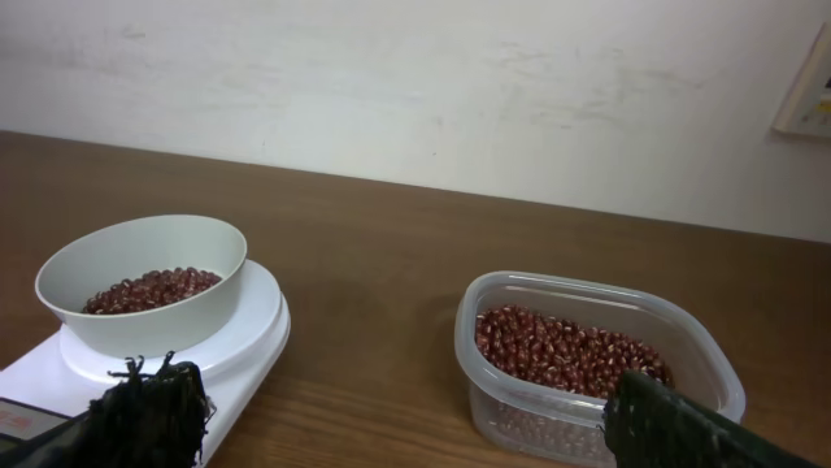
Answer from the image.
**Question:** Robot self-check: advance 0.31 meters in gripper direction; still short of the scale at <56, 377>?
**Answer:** no

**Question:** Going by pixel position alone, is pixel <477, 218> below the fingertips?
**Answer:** No.

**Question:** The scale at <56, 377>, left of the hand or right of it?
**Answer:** Left.

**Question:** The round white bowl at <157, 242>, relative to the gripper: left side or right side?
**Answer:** For the round white bowl at <157, 242>, it's left.

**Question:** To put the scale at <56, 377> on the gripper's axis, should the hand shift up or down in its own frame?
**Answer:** For pointing at the scale at <56, 377>, the required vertical shift in the gripper's frame is down.

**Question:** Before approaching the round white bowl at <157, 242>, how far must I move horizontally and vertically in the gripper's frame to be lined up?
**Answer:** It's 0.198 meters to the left and 0.070 meters down in the gripper's frame.

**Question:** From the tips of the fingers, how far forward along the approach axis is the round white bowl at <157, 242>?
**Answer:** About 0.219 meters.

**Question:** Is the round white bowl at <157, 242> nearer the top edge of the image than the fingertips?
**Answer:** Yes.

